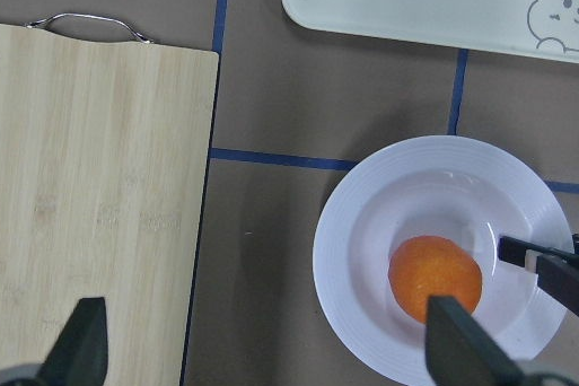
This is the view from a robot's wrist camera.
the orange seen at 429,266 left/right of gripper	right
the white round plate seen at 459,189 left/right of gripper	right
camera-to-orange seen at 429,266 distance (m)	0.448
